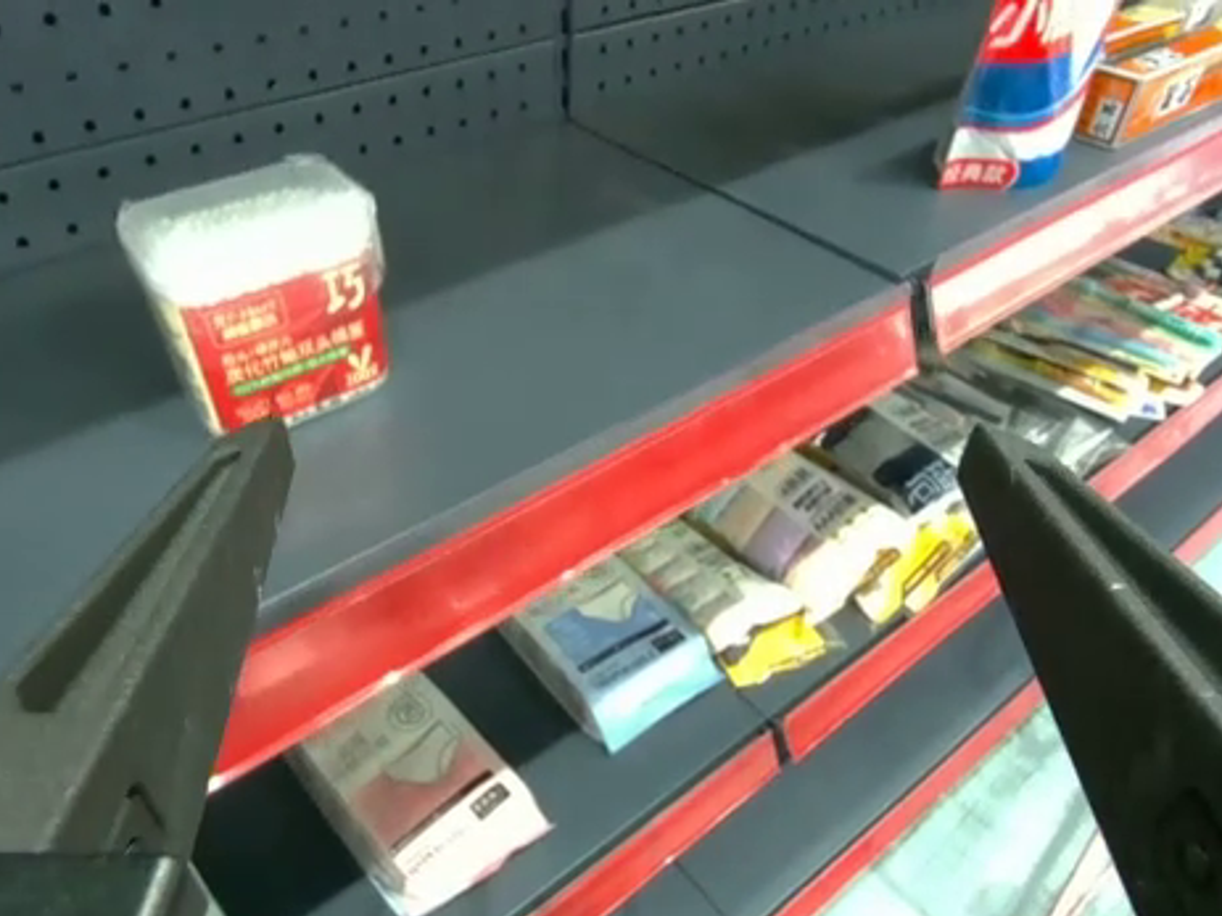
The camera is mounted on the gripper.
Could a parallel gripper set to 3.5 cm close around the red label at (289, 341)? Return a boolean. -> False
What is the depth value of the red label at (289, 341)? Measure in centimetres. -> 35.2 cm, roughly.
